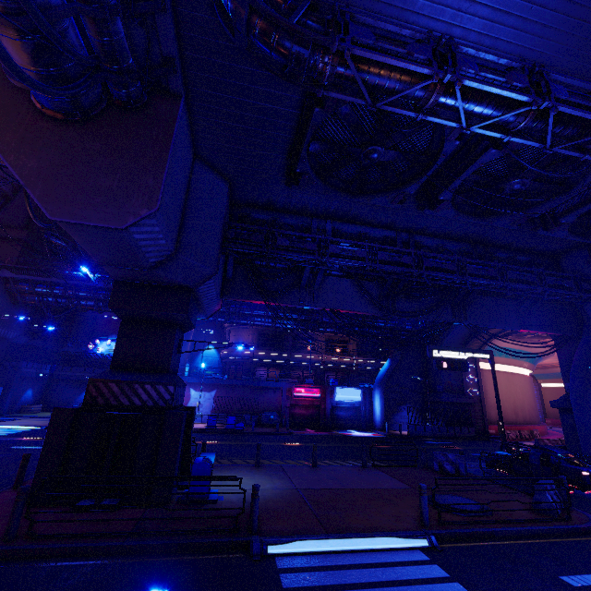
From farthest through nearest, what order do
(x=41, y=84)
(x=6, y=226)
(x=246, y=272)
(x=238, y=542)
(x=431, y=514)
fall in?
1. (x=6, y=226)
2. (x=246, y=272)
3. (x=431, y=514)
4. (x=238, y=542)
5. (x=41, y=84)

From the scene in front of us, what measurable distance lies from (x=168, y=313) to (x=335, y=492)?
946 cm

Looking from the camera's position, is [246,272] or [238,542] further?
[246,272]

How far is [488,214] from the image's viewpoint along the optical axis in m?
13.8

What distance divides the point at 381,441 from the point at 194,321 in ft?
38.9

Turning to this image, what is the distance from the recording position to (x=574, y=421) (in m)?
20.3

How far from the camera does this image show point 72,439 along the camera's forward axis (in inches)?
372

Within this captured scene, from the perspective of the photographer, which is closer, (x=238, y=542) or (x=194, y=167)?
(x=238, y=542)

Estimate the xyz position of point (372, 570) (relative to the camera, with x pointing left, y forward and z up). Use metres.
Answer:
(-1.74, 6.67, -6.20)

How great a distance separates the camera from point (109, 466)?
30.0ft

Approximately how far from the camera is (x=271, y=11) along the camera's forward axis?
565 cm

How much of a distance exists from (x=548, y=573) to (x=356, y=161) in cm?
1291

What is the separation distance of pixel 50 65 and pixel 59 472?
1119 centimetres

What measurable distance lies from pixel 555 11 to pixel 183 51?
9.69 metres

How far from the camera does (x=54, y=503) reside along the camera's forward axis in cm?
876

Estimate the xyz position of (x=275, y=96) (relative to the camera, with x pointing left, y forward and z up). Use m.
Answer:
(0.65, 9.68, 6.52)

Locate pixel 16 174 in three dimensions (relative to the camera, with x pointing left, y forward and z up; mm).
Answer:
(7178, 7594, 3121)

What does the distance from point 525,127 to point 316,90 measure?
5410 mm

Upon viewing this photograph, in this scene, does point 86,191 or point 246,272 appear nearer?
point 86,191

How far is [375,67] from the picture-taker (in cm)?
634

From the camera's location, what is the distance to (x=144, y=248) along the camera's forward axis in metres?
9.27

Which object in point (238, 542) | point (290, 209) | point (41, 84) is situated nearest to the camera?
point (41, 84)

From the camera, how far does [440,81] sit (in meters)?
6.52
